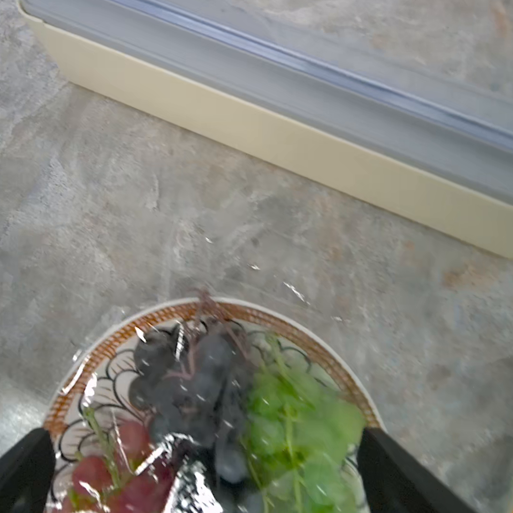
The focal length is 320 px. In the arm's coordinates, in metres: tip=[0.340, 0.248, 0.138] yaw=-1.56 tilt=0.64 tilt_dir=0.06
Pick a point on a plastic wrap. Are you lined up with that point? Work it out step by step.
Plastic wrap: pixel (210, 412)
Where the gripper would land if lowered straight down: (219, 392)
Offset right in the image ≈ -0.005 m
Offset up in the image ≈ -0.010 m
Image right, in the arm's axes = (cos(yaw), sin(yaw)) = (cos(-1.56), sin(-1.56)) = (0.011, -1.000)
Image up, in the arm's axes = (-sin(yaw), cos(yaw)) = (1.000, 0.011)
Move = offset right * image right + offset up * image up = -0.005 * (0.011, -1.000) + (-0.010) * (1.000, 0.011) = (-0.010, 0.005) m
Goal = tip + move = (0.340, 0.248) + (-0.010, 0.005) = (0.330, 0.253) m
Distance to move = sqrt((-0.010)^2 + 0.005^2) = 0.011 m
Lined up (within 0.02 m)? 0.011 < 0.02, so yes
